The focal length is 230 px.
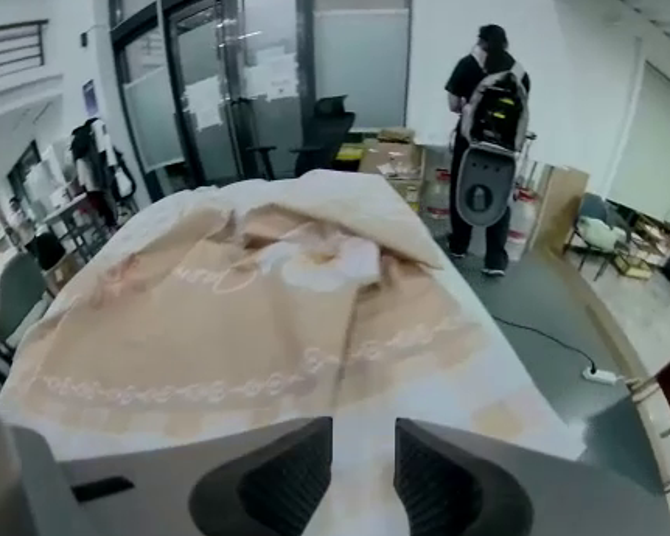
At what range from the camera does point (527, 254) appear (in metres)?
1.672

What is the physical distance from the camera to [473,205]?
4.154 ft

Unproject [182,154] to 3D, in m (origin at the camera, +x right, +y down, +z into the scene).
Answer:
(-1.957, -1.490, 2.726)

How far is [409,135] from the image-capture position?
1.854m

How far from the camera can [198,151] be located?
2.762 m

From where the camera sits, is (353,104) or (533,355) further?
(353,104)

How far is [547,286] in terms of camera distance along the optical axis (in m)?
1.340

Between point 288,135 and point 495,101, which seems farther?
point 288,135

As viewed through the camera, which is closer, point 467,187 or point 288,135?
point 467,187

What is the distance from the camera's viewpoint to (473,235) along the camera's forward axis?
1.633 metres

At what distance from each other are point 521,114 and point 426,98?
1.120m

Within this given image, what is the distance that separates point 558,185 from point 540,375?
2.073 meters

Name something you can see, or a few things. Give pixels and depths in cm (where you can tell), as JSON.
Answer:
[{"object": "backpack", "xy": [487, 131], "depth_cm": 107.1}, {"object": "tablecloth", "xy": [246, 316]}]

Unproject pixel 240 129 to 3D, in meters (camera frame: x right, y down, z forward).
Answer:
(-1.098, -1.596, 2.522)

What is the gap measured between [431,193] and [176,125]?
10.032 ft

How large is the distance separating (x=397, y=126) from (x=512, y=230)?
5.250 feet

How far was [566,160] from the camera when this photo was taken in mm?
1678

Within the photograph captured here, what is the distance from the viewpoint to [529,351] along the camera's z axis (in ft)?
3.071
